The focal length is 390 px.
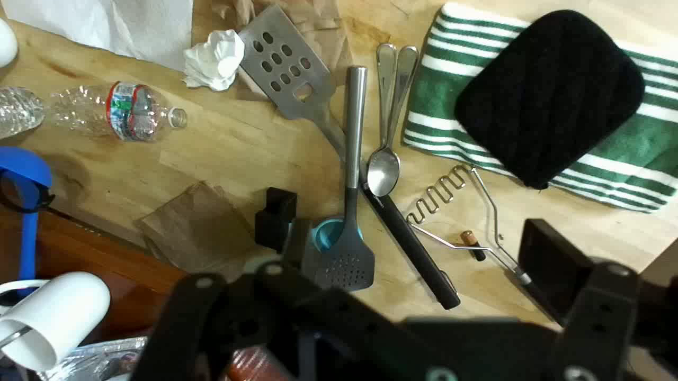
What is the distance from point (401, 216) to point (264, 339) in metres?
0.449

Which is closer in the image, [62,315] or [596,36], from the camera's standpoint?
[596,36]

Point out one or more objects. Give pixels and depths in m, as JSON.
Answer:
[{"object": "metal spatula", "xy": [318, 108], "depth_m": 0.513}, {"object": "gray spatula", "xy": [351, 179], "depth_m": 0.521}]

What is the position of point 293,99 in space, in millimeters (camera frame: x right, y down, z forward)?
(-63, -121, 510)

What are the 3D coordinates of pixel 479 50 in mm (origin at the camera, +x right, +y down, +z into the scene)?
(151, -155, 426)

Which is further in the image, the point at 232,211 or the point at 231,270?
the point at 231,270

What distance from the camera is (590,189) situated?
0.474 m

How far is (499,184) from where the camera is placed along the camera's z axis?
513 millimetres

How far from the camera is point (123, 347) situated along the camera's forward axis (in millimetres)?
542

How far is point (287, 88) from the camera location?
50.3 cm

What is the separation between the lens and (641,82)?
1.325 feet

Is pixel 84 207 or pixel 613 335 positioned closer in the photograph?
pixel 613 335

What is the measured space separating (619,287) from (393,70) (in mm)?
406

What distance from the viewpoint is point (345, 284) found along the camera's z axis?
617 millimetres

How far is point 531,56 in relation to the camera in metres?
0.415

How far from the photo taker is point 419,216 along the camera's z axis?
0.557 meters

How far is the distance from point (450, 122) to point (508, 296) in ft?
0.983

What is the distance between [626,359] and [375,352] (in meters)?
0.048
